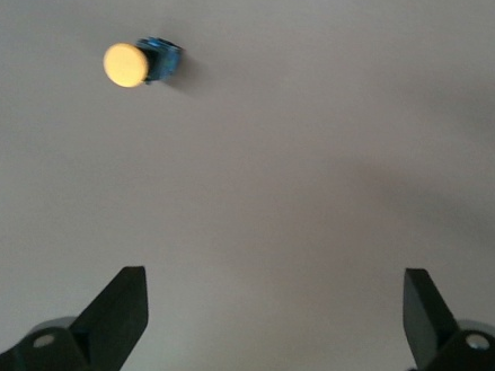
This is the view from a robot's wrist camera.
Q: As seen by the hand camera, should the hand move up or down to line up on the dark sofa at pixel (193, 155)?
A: No dark sofa in this image.
Q: Estimate the straight-line distance from the gripper tips to the button.
A: About 0.276 m.
